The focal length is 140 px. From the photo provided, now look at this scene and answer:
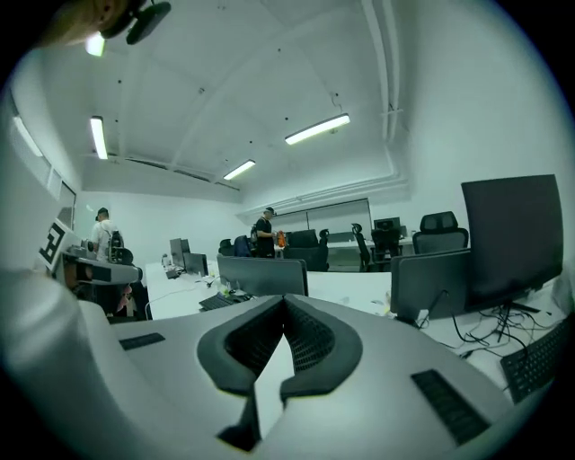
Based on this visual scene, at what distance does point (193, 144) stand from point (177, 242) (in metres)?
2.675

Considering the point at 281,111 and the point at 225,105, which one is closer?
the point at 225,105

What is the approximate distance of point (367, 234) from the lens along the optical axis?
315.0 centimetres

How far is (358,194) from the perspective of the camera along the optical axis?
122.33 inches

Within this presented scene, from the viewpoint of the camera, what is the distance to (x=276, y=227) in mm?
4828

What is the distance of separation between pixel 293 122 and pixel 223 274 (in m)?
3.065

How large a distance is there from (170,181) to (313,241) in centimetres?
432.9

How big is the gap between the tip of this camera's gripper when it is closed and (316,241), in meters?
1.251

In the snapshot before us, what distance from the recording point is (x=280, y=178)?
13.874ft

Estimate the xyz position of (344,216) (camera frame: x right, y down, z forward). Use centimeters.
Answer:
(157.6, -26.0, 348.0)

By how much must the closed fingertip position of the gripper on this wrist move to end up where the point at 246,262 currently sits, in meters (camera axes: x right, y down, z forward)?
(-0.248, 0.181, 0.735)

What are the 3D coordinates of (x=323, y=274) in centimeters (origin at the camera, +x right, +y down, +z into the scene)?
(33.1, 42.0, 112.9)

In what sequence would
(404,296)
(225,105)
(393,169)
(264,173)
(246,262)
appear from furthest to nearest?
(264,173)
(393,169)
(225,105)
(246,262)
(404,296)

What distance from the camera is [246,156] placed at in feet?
11.637

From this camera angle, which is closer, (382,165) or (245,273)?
(245,273)

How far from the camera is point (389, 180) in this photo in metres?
2.391

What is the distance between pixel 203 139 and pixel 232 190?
8.623 ft

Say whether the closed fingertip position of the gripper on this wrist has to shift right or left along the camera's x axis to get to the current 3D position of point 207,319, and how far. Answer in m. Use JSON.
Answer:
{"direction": "left", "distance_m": 0.035}

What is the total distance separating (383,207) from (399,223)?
0.551 metres

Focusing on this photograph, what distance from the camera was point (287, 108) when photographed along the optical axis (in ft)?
6.897

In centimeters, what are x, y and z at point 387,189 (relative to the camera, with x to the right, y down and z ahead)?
(239.0, -88.3, 269.7)

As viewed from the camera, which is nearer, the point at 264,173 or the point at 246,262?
the point at 246,262

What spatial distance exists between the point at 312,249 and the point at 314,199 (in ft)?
8.573

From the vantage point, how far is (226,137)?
2673 millimetres

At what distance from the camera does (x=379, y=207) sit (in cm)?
284.9

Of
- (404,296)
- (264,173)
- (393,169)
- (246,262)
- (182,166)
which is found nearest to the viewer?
(404,296)

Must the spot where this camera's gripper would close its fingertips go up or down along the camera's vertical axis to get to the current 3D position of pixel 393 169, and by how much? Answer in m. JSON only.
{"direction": "up", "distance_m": 1.187}
